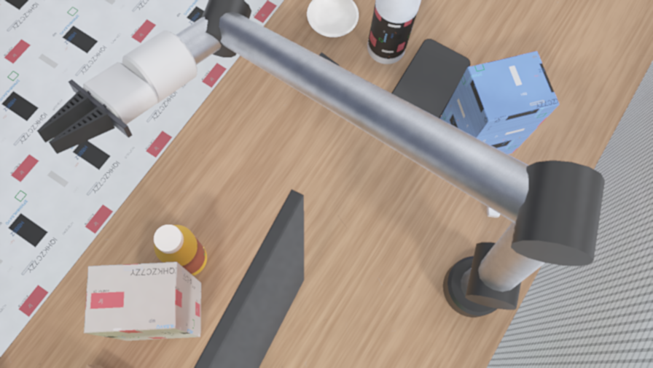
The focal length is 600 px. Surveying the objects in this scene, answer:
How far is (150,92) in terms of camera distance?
693 mm

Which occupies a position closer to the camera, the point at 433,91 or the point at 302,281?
the point at 302,281

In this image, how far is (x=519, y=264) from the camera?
1.719 feet

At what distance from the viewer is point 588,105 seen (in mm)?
870

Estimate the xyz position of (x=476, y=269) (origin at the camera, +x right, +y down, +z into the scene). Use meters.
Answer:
(0.169, 0.096, 0.669)

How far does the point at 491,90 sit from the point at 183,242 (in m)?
0.395

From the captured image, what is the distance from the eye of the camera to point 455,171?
0.487 metres

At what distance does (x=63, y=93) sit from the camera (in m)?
1.796

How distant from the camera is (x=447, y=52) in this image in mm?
878

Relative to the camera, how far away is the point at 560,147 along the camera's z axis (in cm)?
84.8

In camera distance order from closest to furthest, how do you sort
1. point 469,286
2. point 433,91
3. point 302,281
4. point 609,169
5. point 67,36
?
1. point 302,281
2. point 469,286
3. point 433,91
4. point 609,169
5. point 67,36

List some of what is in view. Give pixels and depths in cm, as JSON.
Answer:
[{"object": "box", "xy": [143, 301], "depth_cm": 61.2}, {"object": "bowl", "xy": [332, 17], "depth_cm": 89.4}, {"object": "bottle", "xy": [180, 247], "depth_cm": 67.3}]

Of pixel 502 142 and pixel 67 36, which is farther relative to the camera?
pixel 67 36

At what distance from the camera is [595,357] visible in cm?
94.7

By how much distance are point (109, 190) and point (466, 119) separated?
1.258m

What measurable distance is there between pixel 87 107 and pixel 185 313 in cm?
26.7

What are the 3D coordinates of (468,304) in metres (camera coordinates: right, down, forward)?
(0.177, 0.149, 0.743)

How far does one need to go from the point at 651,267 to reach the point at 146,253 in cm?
77.2
